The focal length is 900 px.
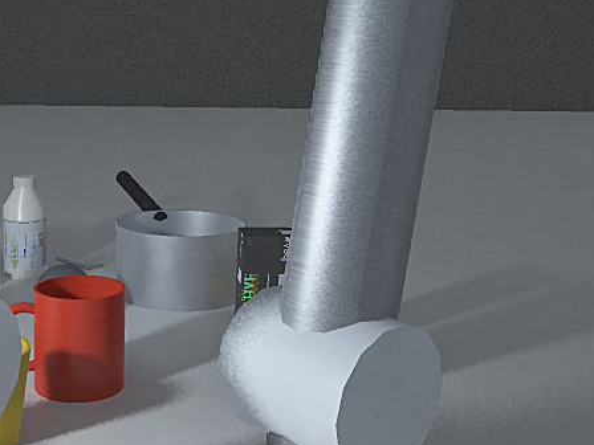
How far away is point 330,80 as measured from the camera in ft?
1.688

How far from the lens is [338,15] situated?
51.3 cm

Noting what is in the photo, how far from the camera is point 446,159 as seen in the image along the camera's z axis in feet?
8.812

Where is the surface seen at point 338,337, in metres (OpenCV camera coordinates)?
(0.023, 0.064, 0.508)

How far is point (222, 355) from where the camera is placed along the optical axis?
0.552m

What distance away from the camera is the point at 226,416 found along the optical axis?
806 millimetres

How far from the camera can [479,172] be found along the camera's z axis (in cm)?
243.9

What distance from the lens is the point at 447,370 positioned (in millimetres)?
956

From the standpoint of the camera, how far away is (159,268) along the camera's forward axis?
3.568ft

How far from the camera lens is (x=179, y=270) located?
1087 mm
